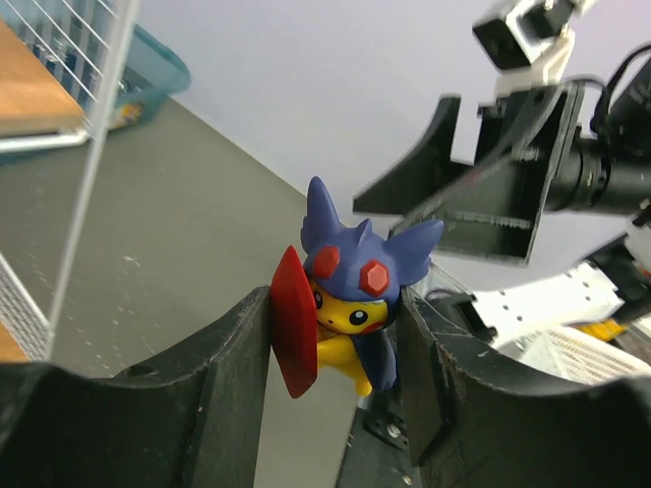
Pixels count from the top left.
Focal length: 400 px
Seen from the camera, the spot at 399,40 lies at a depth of 23 inches.
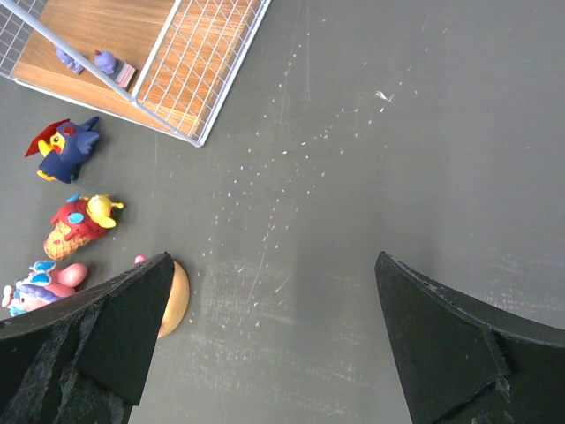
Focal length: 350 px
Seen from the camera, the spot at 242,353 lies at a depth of 10 inches.
